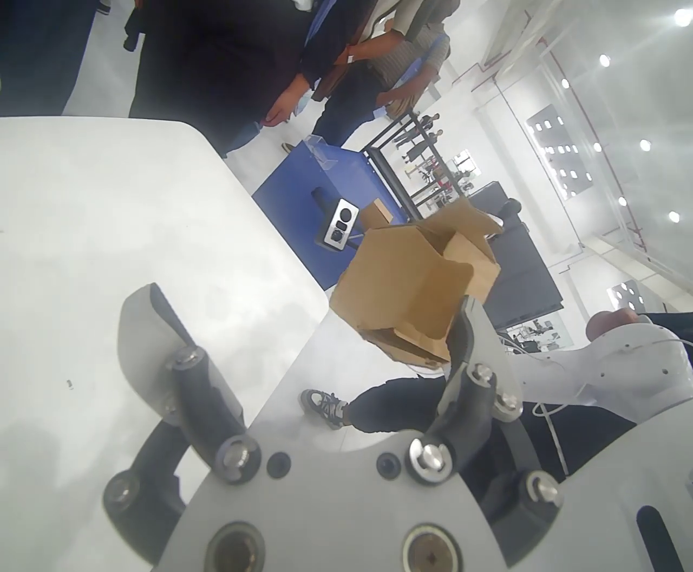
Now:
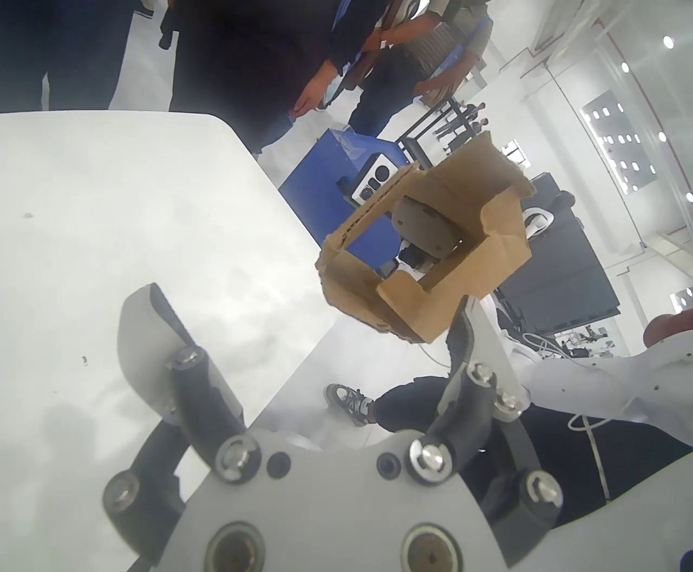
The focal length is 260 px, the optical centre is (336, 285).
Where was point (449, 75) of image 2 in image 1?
[409, 87]
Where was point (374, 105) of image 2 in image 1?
[339, 115]
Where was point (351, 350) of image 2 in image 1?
[324, 355]
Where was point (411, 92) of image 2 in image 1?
[374, 104]
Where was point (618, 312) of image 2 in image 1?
[561, 306]
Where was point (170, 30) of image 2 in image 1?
[136, 32]
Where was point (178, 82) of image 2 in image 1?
[142, 85]
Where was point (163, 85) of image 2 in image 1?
[119, 84]
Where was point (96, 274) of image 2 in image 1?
[73, 295]
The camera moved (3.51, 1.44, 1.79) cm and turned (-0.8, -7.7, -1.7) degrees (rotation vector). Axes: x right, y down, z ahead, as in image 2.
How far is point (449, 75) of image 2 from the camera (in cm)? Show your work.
In image 1: (409, 87)
Lens distortion: too large to triangulate
Depth: about 158.5 cm
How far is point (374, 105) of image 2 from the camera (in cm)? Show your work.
In image 1: (339, 115)
Lens distortion: small
With the camera's turn undone = (339, 115) rotated by (0.8, 7.7, 1.7) degrees = (380, 108)
Shift in x = 380 - 374 = 6 px, too small to triangulate
Depth: about 190.8 cm
